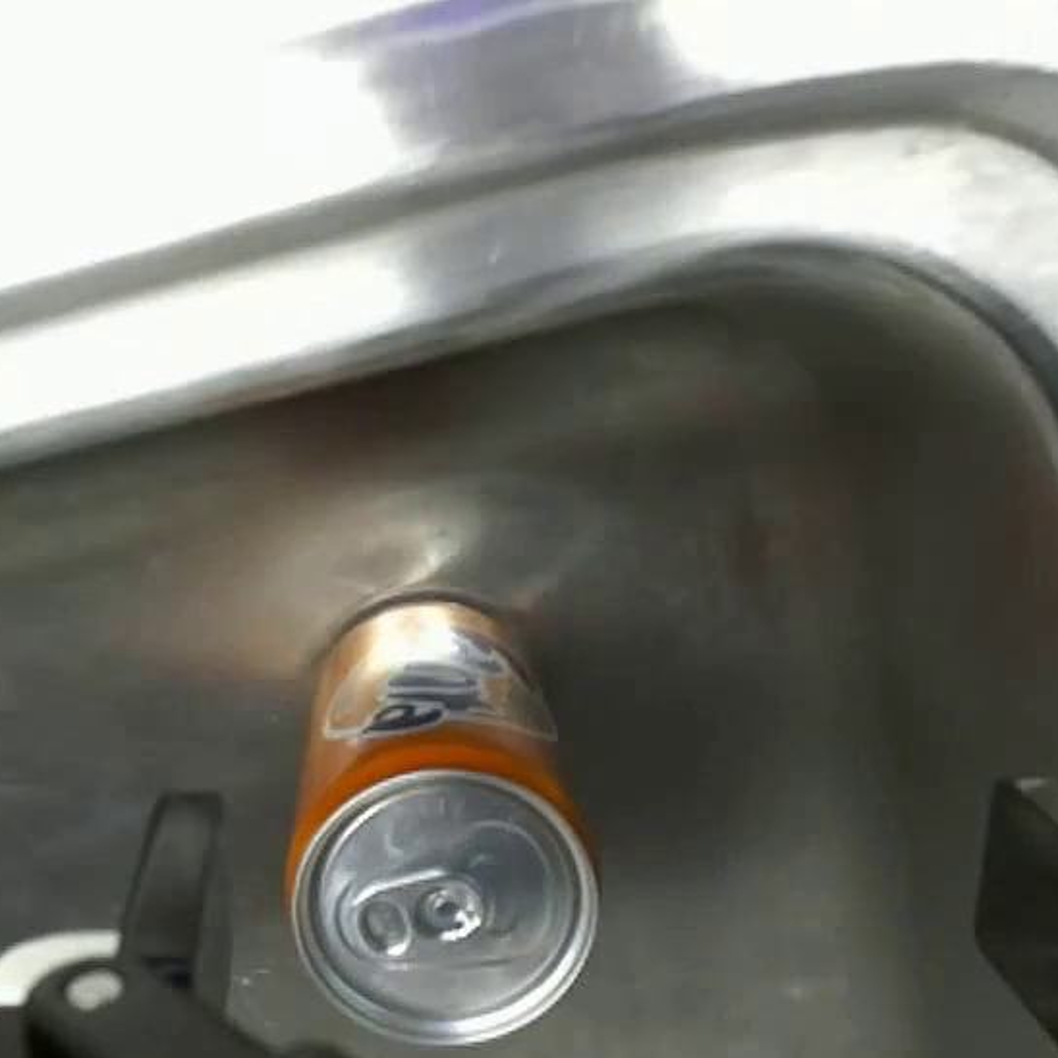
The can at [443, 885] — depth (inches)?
It's about 9.4 inches away.
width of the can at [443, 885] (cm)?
Just about 4.8 centimeters.
